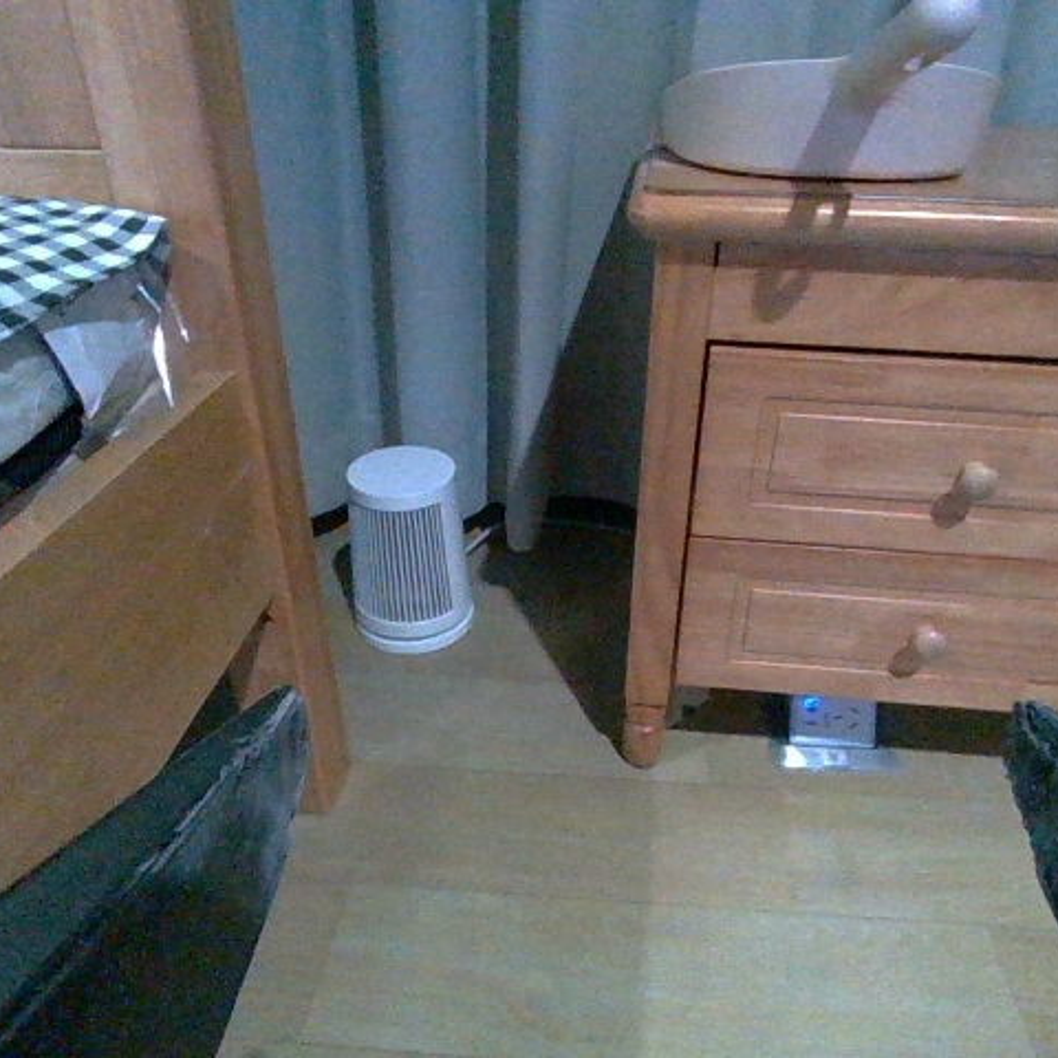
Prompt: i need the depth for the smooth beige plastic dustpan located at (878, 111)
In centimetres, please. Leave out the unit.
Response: 52.6

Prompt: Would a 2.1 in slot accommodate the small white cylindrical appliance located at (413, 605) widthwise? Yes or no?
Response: No

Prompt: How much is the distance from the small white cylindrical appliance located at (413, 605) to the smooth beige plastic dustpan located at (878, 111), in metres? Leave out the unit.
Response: 0.614

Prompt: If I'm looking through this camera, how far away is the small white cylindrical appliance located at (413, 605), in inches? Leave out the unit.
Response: 35.9

